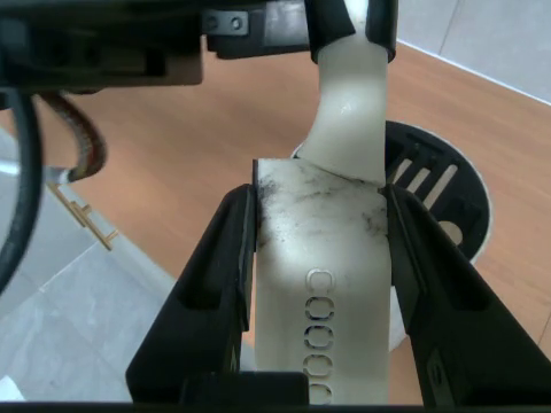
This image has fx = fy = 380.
The estimated depth of the surface at (102, 106) from the camera is 25.9 inches.
The image puts the surface at (528, 303) at a depth of 16.3 inches.
From where the picture was taken, the surface at (400, 83) is about 26.1 inches away.
The camera sees the surface at (402, 114) at a depth of 24.1 inches.
In this photo, of the surface at (146, 124) and the surface at (25, 347), the more distant one is the surface at (25, 347).
The depth at the surface at (513, 55) is 22.3 inches.
Measured point to point, the surface at (400, 83) and the surface at (146, 124) are 17.5 inches apart.
